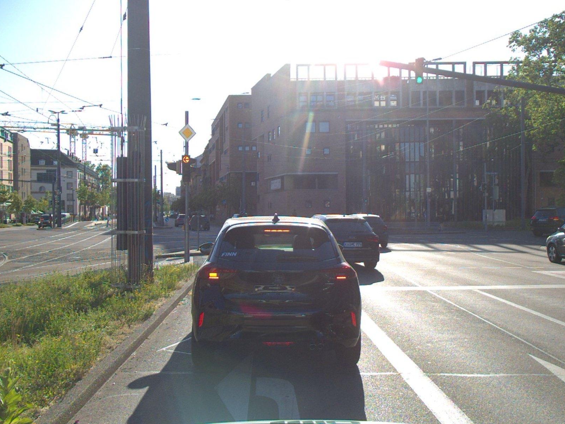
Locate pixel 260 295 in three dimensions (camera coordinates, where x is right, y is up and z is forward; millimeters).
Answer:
(-201, -745, 5323)

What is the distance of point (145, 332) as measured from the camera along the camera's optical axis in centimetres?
679

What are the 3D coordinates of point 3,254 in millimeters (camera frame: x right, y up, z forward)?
(-12050, -1743, 24675)

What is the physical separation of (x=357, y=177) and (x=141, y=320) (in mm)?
67870

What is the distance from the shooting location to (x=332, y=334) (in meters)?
5.27

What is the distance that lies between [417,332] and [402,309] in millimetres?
1601

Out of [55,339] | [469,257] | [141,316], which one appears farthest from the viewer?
[469,257]

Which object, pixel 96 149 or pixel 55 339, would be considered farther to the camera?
pixel 96 149

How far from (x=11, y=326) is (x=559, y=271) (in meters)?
13.6

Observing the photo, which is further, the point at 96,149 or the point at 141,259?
the point at 96,149

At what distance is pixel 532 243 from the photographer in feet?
93.4

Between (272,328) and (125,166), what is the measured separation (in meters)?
6.26

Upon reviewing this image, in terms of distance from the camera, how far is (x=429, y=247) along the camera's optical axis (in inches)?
1000

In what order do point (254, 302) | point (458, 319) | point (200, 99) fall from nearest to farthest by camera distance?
point (254, 302)
point (458, 319)
point (200, 99)

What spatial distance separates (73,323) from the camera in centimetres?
708

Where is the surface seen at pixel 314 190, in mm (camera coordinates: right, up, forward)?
(4221, 2667, 74680)

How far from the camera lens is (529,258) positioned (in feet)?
63.6

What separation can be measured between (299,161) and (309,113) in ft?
20.2

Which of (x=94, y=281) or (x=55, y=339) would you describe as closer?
(x=55, y=339)

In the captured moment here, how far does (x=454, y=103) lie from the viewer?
79044 mm

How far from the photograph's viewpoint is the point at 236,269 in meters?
5.34

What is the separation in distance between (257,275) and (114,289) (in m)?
6.25

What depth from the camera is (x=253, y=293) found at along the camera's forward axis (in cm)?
531
